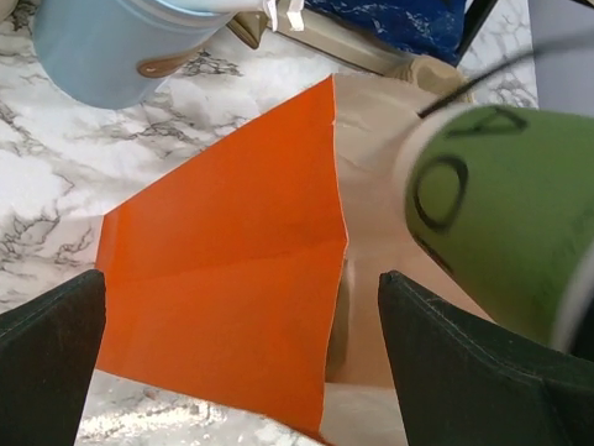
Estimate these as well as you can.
Which is nearest the camera out of pixel [420, 339] and pixel [46, 94]? pixel [420, 339]
Which is nearest the camera out of pixel [462, 416] and pixel [262, 0]? pixel [462, 416]
Which is nearest the camera out of pixel [401, 47] and pixel [32, 290]? pixel [32, 290]
does the camera sit more than 20 cm from pixel [75, 141] yes
